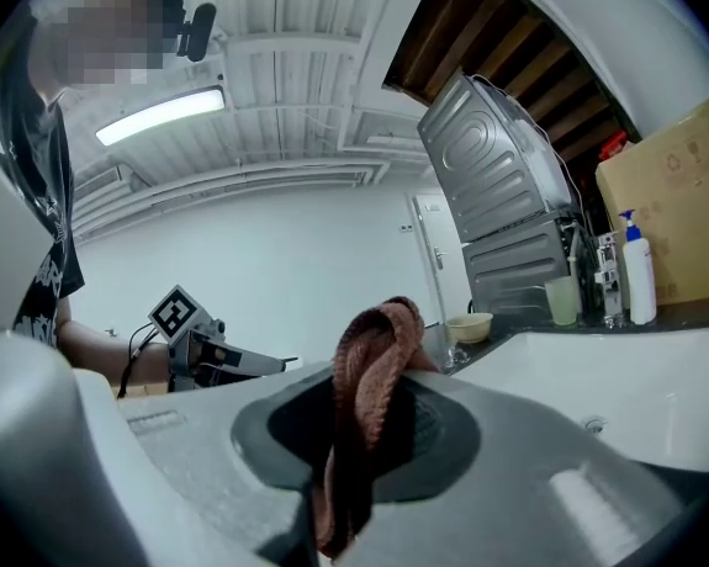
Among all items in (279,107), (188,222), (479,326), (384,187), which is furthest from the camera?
(384,187)

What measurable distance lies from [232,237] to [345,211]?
1.462 m

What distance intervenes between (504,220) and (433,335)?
60.7 centimetres

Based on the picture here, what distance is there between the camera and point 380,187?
99.27 inches

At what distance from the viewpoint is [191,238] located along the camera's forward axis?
5.987 feet

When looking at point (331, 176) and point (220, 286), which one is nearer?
point (220, 286)

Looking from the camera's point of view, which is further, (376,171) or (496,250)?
(376,171)

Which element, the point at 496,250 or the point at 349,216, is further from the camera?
the point at 349,216

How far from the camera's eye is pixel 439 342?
0.472 meters

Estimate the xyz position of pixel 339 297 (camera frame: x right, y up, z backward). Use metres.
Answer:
(-0.175, -0.169, -2.199)

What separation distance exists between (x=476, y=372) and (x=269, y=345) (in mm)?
2093

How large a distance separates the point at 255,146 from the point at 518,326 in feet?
8.699

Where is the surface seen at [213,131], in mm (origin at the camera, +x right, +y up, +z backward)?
(-1463, 1543, -1290)

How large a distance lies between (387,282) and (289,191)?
1753 millimetres

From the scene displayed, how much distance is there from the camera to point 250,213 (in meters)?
2.032

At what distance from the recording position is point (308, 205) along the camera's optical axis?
7.307ft

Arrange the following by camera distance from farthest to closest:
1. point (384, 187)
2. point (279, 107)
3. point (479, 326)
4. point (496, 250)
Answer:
point (384, 187) > point (279, 107) > point (496, 250) > point (479, 326)

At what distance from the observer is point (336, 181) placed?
2230mm

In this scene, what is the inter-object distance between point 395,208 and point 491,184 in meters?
1.989

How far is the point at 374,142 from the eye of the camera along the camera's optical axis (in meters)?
1.752

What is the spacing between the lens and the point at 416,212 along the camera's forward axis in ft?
8.526

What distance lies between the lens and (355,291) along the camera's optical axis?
7.404 feet

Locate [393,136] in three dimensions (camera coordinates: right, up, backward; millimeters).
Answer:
(449, 1659, -1726)
